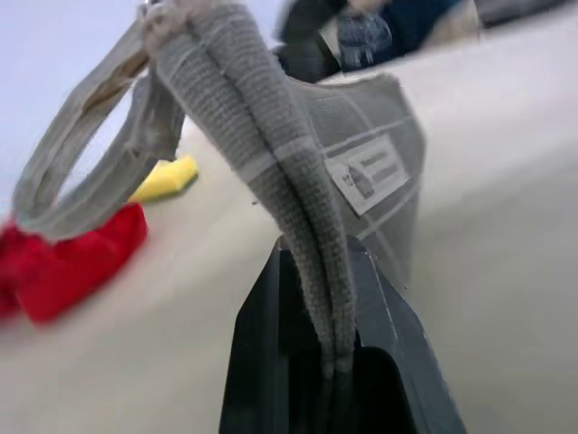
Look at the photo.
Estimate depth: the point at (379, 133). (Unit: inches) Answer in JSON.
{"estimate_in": 6}
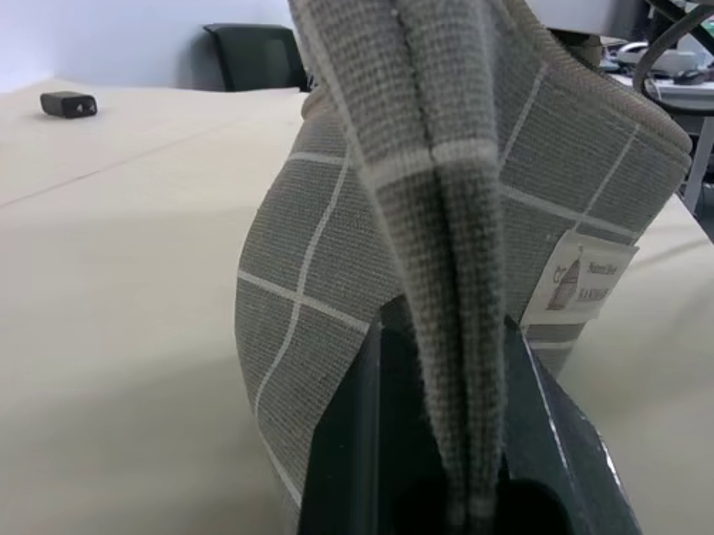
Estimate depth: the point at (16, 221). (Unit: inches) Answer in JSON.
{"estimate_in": 13}
